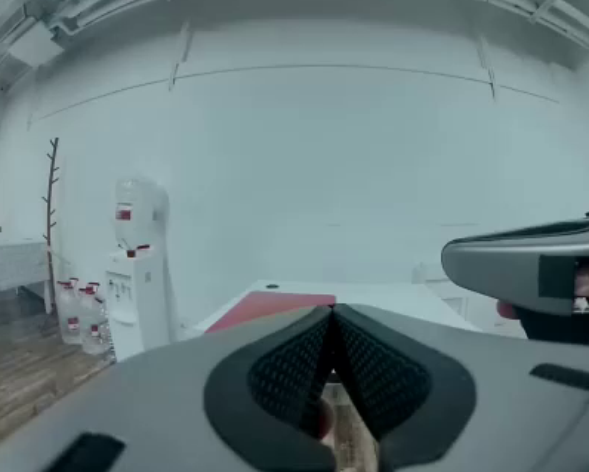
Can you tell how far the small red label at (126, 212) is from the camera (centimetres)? The estimated depth of the small red label at (126, 212) from the camera is 126.5 centimetres.
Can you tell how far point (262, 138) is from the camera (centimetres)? The estimated depth of point (262, 138) from the camera is 134.7 centimetres.
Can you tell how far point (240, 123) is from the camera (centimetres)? The estimated depth of point (240, 123) from the camera is 135.9 centimetres.
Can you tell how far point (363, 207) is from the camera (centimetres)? The estimated depth of point (363, 207) from the camera is 129.8 centimetres.
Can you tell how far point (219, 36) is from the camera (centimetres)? The estimated depth of point (219, 36) from the camera is 133.3 centimetres.
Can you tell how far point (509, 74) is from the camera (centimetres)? The estimated depth of point (509, 74) from the camera is 102.3 centimetres.
